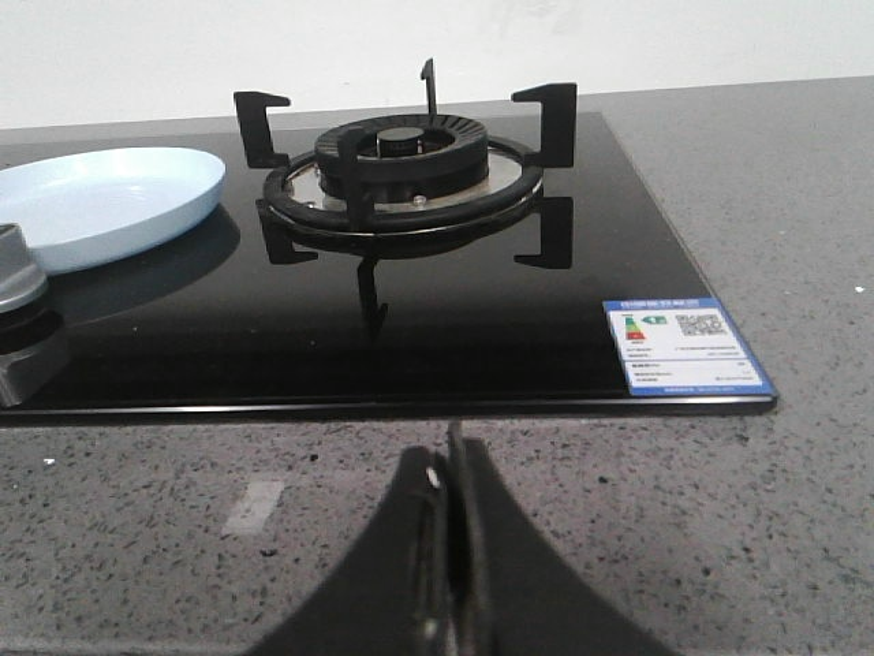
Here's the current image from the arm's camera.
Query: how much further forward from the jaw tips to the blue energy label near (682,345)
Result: approx. 13.7 cm
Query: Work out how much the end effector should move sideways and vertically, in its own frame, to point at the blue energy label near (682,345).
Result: right by 9.0 cm, down by 3.0 cm
